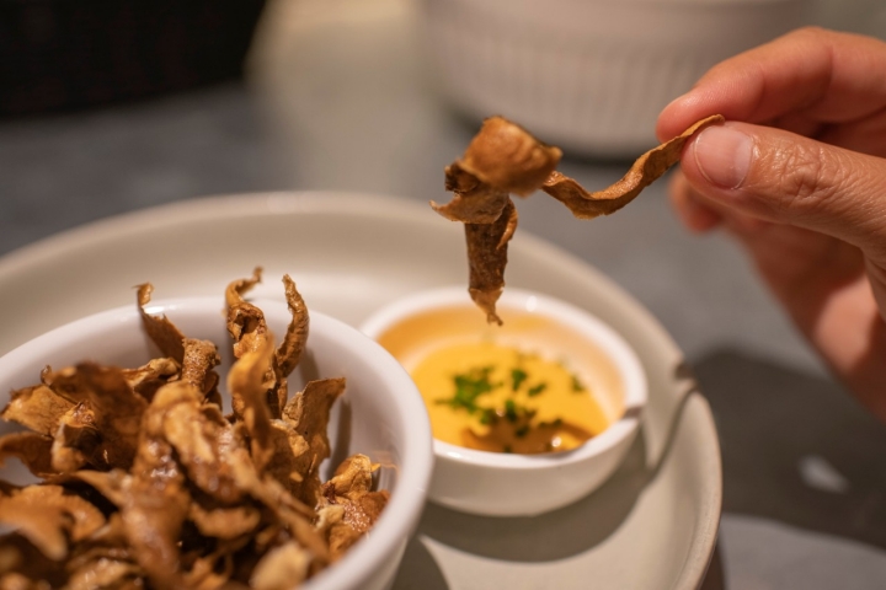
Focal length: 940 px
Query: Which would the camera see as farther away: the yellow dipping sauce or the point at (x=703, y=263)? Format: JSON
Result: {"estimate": "point at (x=703, y=263)"}
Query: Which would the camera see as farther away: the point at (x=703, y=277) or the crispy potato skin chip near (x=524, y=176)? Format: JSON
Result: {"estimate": "point at (x=703, y=277)"}
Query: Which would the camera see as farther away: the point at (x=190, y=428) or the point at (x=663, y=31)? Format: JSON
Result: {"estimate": "point at (x=663, y=31)"}
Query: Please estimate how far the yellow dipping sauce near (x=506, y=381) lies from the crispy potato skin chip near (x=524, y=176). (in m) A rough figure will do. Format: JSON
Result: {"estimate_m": 0.10}
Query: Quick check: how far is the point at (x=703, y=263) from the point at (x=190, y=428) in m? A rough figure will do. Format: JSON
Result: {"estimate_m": 0.25}
